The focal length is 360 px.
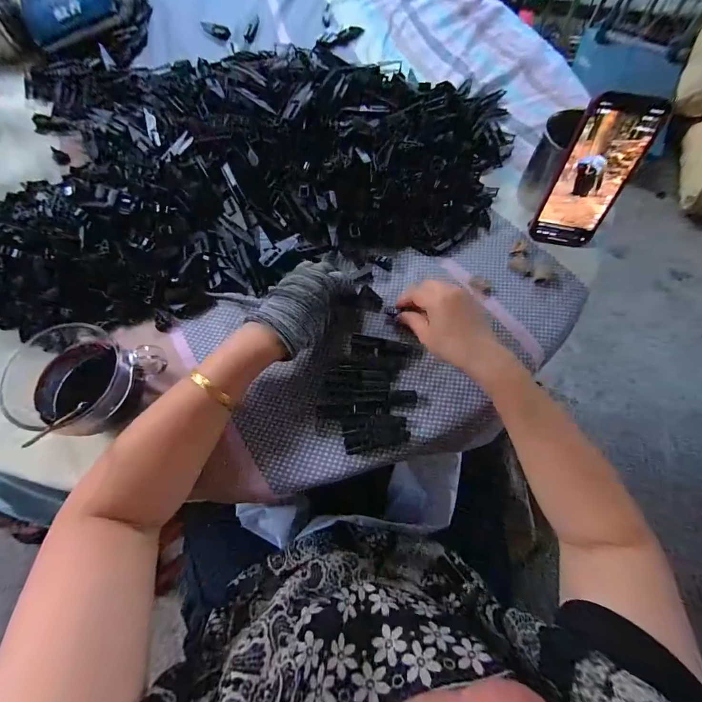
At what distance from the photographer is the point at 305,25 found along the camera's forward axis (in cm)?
67.6

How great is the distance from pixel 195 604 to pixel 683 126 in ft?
9.184

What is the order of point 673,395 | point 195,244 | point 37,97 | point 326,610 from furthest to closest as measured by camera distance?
1. point 673,395
2. point 37,97
3. point 195,244
4. point 326,610

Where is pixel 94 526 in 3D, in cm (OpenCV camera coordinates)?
(-19.0, 13.0, 26.3)

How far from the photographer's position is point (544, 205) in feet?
1.454

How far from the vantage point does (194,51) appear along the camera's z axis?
2.106 ft

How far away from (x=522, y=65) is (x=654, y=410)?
1225 mm

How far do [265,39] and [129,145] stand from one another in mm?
351

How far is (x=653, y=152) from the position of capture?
1469mm

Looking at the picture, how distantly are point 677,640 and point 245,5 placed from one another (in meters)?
1.073

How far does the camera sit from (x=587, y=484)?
1.085 ft

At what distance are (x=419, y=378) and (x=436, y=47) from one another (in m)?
0.656

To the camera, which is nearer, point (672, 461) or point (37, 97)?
point (37, 97)

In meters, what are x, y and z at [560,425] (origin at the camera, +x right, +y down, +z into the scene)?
(0.200, 0.070, 0.338)

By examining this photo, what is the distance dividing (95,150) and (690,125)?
2599 mm

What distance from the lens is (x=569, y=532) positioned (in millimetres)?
332

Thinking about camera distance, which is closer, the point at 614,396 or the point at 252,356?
the point at 252,356

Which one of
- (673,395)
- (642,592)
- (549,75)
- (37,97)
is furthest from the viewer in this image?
(673,395)

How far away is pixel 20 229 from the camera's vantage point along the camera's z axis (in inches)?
14.87

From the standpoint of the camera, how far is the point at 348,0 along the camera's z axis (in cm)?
71.6

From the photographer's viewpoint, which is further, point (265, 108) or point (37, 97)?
point (37, 97)

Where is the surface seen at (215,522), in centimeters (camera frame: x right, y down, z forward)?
(-22.4, 28.2, 58.4)

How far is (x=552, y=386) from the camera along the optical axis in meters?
1.359
